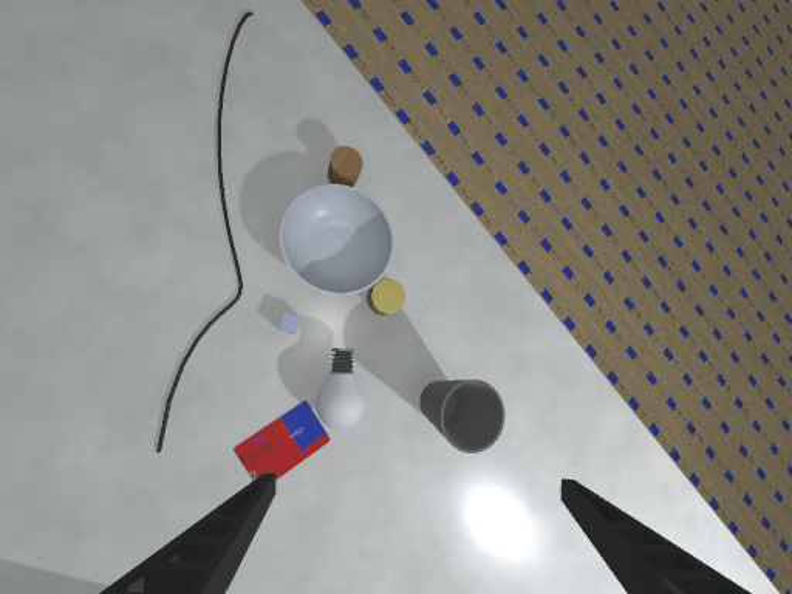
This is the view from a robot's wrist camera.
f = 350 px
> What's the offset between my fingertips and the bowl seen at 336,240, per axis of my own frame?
75 millimetres left / 108 millimetres up / 316 millimetres forward.
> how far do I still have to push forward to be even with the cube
About 269 millimetres.
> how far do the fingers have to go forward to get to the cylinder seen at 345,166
About 302 millimetres.
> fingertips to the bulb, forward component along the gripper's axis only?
About 243 millimetres.
